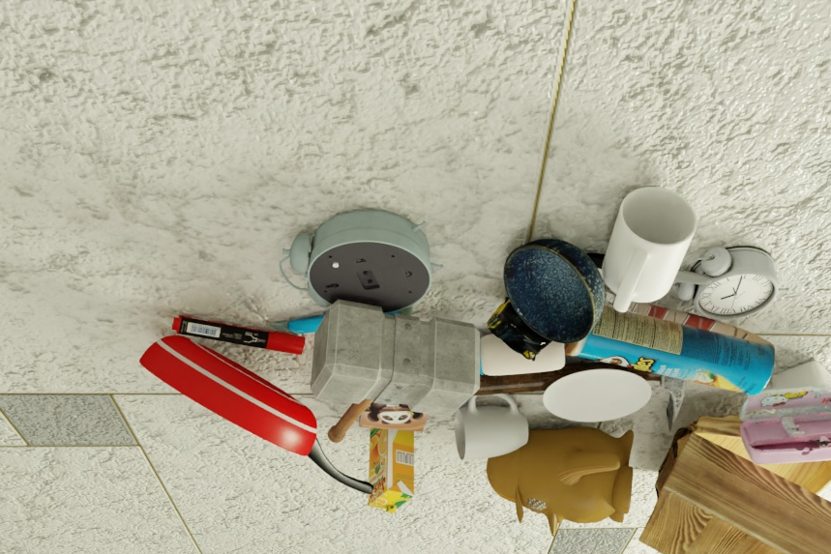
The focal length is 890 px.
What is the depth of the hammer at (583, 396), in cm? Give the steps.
Edges: (477, 391), (650, 391)
True span across the line of sight ~ 22.5 cm
Apparent span = 650 - 477 = 173 px
Distance from the camera = focal length * true span / apparent span = 890 * 22.5 / 173 = 115.8 cm
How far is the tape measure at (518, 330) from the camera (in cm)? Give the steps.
Edges: (494, 311), (537, 354)
True span across the line of sight ~ 6.7 cm
Apparent span = sqrt((537 - 494)**2 + (354 - 311)**2) = 61 px
Distance from the camera = focal length * true span / apparent span = 890 * 6.7 / 61 = 97.8 cm
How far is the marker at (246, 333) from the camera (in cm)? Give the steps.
Edges: (172, 323), (304, 345)
True span across the line of sight ~ 15.2 cm
Apparent span = sqrt((304 - 172)**2 + (345 - 323)**2) = 134 px
Distance from the camera = focal length * true span / apparent span = 890 * 15.2 / 134 = 101.0 cm
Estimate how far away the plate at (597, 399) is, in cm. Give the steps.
Edges: (542, 399), (652, 392)
True span across the line of sight ~ 13.7 cm
Apparent span = sqrt((652 - 542)**2 + (399 - 392)**2) = 110 px
Distance from the camera = focal length * true span / apparent span = 890 * 13.7 / 110 = 110.8 cm
